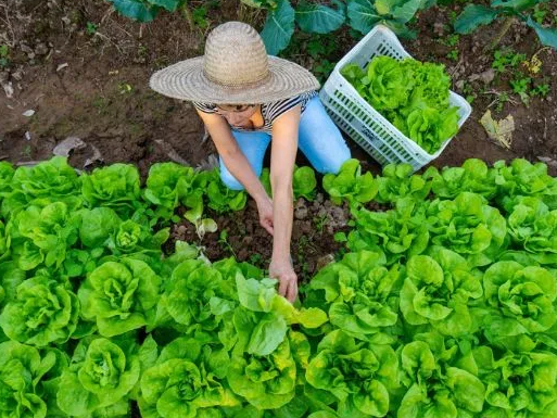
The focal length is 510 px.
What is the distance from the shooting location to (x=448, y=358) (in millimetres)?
2357

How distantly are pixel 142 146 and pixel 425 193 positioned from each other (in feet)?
6.84

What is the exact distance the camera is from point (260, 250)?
332 centimetres

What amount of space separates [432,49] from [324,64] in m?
0.90

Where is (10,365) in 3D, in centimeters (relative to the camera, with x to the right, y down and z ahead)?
(-120, 71, 237)

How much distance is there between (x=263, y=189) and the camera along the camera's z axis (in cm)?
295

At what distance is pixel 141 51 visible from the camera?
4.09m

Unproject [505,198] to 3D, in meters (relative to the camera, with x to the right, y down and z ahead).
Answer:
(1.35, -0.06, 2.92)

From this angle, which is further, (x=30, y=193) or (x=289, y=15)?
(x=289, y=15)

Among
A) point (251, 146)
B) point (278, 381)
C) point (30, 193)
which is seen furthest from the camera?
point (251, 146)

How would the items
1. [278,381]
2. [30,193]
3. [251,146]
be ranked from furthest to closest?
[251,146] → [30,193] → [278,381]

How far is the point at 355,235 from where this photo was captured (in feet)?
9.48

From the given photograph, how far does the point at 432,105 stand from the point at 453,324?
1506mm

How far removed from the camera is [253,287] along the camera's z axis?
226 centimetres

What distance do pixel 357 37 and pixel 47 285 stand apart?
291 cm

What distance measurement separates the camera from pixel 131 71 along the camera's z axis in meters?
4.06

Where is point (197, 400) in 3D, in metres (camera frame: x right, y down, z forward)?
(-0.37, 0.87, 2.32)

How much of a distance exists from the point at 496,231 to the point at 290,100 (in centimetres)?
133

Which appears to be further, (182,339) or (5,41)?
(5,41)

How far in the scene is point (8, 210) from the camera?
2.86 m

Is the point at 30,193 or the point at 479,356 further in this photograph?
the point at 30,193

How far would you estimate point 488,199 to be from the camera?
3056 millimetres

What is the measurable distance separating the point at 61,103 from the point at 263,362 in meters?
2.74
